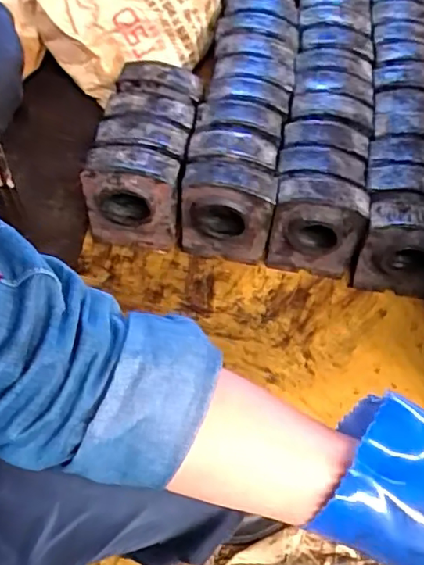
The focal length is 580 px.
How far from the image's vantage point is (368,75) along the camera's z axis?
1.202 metres

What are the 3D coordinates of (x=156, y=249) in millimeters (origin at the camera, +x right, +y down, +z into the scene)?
(-101, -58, 1077)

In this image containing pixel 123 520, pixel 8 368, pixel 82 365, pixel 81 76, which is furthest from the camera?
pixel 81 76

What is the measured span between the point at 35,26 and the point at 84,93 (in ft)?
0.528

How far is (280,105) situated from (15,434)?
0.932 meters

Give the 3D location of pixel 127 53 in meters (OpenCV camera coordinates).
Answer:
(-0.166, -0.455, 1.215)

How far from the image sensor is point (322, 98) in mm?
1135

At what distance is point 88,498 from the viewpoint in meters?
0.396

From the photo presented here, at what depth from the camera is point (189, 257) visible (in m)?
1.078

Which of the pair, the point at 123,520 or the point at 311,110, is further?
the point at 311,110

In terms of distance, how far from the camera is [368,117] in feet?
3.602

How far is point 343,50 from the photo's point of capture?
1240 mm

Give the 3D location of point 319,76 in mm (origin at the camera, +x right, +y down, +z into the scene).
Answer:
(213, -402, 1171)

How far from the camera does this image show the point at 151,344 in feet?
1.123

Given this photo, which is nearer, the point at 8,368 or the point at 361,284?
the point at 8,368

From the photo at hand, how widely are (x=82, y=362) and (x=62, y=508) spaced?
6.06 inches

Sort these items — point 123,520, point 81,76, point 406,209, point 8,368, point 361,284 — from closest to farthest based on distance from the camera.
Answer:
point 8,368
point 123,520
point 406,209
point 361,284
point 81,76

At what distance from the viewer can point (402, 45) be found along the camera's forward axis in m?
1.235

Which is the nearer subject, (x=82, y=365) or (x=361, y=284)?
(x=82, y=365)

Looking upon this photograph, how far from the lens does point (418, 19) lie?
50.81 inches

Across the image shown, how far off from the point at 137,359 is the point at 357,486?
14.7 centimetres

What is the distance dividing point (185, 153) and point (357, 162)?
11.88 inches

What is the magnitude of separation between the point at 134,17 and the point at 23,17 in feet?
0.826
